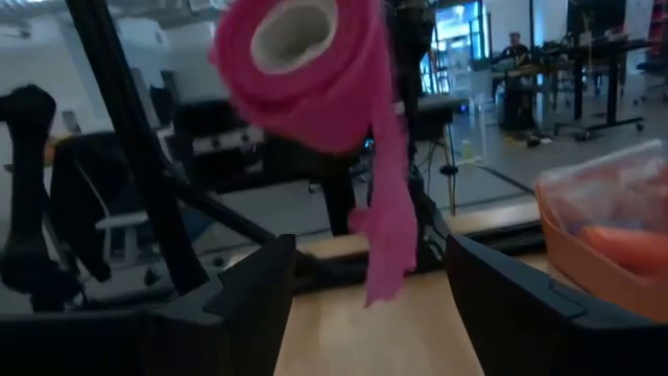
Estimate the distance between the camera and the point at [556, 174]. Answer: 0.46 meters
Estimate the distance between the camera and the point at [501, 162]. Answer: 3.61 meters
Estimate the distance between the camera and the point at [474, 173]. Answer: 3.47 meters
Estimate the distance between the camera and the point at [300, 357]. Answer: 0.42 meters
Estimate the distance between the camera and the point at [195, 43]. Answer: 5.11 meters
